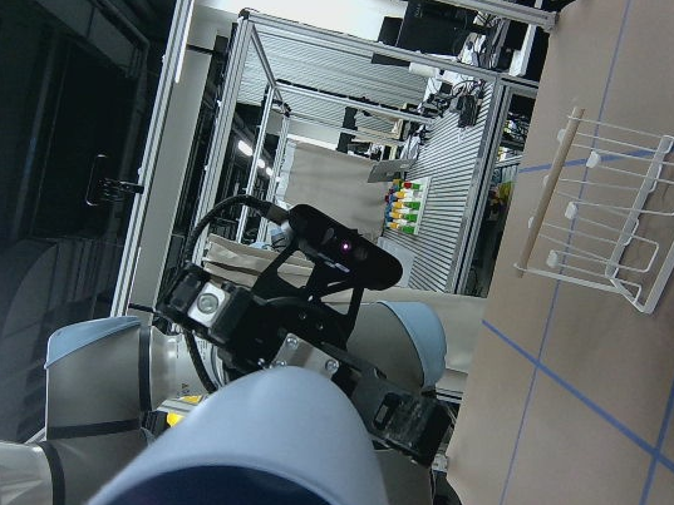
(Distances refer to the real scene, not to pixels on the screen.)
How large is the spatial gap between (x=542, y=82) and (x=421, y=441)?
1345mm

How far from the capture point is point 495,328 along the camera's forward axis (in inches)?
55.22

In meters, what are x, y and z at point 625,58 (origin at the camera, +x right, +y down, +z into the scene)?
(0.515, -0.347, 1.022)

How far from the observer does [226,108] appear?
2.186 m

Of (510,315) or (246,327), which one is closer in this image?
(246,327)

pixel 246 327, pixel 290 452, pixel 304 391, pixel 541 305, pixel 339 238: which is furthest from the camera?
pixel 541 305

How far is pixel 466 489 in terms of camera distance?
53.89 inches

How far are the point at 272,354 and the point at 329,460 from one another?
0.596 feet

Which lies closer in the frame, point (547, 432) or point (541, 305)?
point (547, 432)

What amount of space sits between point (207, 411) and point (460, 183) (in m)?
2.138

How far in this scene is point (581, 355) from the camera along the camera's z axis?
0.960 meters

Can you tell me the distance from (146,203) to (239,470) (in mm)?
1411

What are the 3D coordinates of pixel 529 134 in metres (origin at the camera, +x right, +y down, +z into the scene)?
(0.485, -0.298, 1.455)

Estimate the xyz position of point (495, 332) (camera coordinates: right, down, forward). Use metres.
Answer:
(0.380, 0.193, 1.396)

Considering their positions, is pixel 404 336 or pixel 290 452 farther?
pixel 404 336

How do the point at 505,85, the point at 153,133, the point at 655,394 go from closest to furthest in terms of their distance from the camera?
1. the point at 655,394
2. the point at 153,133
3. the point at 505,85

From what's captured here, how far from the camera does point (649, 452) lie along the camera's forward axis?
736mm

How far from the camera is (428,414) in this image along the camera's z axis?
0.287 meters

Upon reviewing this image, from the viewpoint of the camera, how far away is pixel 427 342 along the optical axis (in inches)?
19.66

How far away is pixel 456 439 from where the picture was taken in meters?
1.523

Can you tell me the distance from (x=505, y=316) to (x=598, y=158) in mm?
703

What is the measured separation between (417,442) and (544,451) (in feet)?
2.773

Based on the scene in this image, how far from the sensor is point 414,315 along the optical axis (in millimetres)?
510
